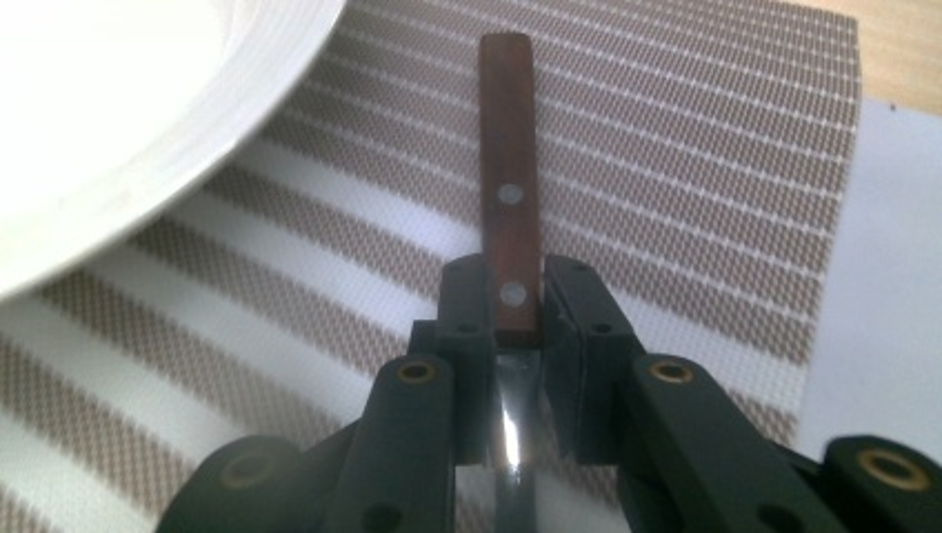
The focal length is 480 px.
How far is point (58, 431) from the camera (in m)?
0.104
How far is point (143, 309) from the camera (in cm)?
11.7
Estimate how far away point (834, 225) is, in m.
0.120
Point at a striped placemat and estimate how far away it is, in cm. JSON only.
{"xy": [216, 336], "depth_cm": 11.4}
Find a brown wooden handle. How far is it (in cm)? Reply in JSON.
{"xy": [507, 127], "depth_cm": 10.8}
